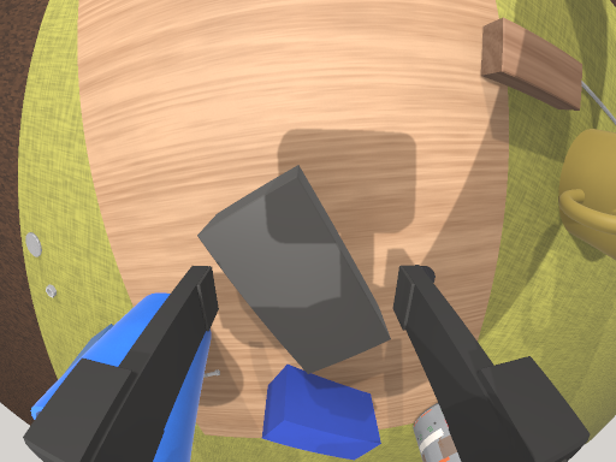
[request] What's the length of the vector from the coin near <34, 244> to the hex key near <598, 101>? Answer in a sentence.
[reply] The estimated distance from the hex key near <598, 101> to the coin near <34, 244> is 459mm.
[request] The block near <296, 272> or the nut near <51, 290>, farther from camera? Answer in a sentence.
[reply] When the block near <296, 272> and the nut near <51, 290> are compared by camera distance, the farther is the nut.
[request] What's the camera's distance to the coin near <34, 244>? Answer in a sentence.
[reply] The estimated depth of the coin near <34, 244> from the camera is 160mm.
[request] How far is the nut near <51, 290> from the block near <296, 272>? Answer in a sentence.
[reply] Measured point to point, the nut near <51, 290> and the block near <296, 272> are 217mm apart.
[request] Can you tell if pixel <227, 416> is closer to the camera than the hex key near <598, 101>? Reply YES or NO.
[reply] NO.
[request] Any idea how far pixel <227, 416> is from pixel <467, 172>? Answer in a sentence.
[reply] The real-world distance between pixel <227, 416> and pixel <467, 172> is approximately 280mm.
